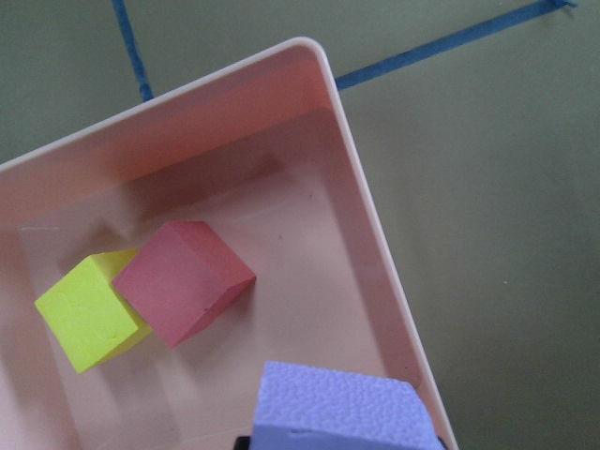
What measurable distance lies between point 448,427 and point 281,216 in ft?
0.60

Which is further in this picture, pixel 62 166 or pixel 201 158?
pixel 201 158

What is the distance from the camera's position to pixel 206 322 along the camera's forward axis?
0.33 m

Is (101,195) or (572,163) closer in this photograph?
(572,163)

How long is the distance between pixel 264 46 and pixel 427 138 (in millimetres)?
144

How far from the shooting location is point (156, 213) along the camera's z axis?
0.36 metres

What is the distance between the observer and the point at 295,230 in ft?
1.09

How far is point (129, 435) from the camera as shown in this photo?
14.61 inches

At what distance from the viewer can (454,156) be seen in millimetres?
309

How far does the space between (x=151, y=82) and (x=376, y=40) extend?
18.5 centimetres

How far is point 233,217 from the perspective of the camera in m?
0.34

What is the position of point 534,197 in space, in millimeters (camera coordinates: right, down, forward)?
(161, -18, 299)

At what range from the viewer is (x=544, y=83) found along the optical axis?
29.6cm

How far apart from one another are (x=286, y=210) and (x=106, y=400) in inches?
9.09

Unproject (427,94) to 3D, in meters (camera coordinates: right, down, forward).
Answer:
(0.091, -0.093, 0.312)

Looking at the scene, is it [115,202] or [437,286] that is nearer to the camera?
[437,286]

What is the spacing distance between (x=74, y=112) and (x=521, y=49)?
0.36 meters

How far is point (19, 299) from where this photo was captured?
1.221ft

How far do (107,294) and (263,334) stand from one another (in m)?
0.12

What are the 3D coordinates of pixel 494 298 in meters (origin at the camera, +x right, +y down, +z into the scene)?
(0.137, 0.053, 0.307)

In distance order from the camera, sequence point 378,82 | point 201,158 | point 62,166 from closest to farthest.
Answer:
point 62,166 < point 378,82 < point 201,158

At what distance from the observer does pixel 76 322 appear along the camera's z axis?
30.8 centimetres

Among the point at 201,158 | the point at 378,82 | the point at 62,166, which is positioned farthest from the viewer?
the point at 201,158
